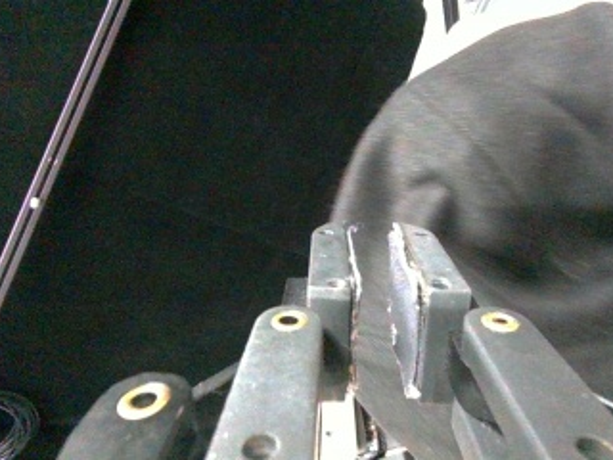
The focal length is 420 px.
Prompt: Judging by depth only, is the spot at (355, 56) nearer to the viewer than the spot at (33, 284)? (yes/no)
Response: no

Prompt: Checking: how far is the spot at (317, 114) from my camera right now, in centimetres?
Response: 123.3 cm

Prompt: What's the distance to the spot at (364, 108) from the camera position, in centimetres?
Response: 130.0 cm

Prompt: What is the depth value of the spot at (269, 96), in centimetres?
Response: 115.8 cm

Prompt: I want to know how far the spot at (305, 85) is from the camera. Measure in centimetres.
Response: 119.3 cm

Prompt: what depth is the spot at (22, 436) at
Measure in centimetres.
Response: 116.0 cm

